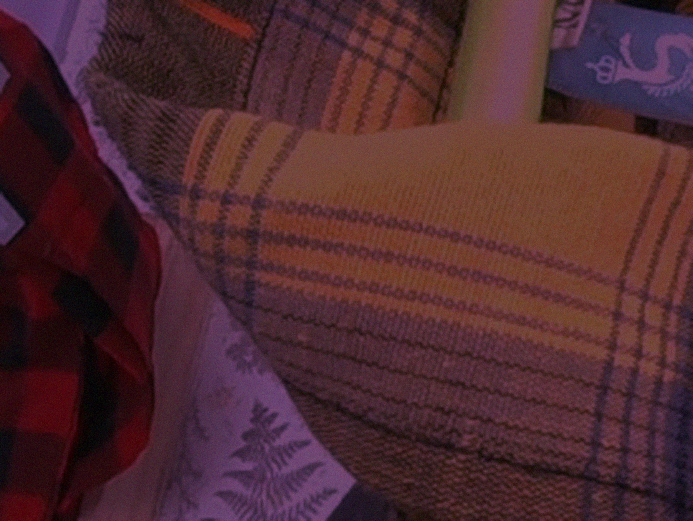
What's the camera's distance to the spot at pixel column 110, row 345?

roughly 51.5 centimeters

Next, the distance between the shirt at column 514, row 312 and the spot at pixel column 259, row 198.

roughly 2.6 centimeters

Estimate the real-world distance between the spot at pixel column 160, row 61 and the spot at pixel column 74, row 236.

roughly 39.3 centimeters

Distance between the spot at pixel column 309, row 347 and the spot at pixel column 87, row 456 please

roughly 52.6 centimeters

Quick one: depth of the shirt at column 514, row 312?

roughly 9.1 centimeters

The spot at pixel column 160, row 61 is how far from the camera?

roughly 10.8 centimeters

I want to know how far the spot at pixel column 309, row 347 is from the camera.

roughly 9.5 centimeters

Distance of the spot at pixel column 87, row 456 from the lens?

roughly 58.9 centimeters

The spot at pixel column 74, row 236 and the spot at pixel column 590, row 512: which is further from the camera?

the spot at pixel column 74, row 236

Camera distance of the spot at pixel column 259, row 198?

roughly 9.5 centimeters

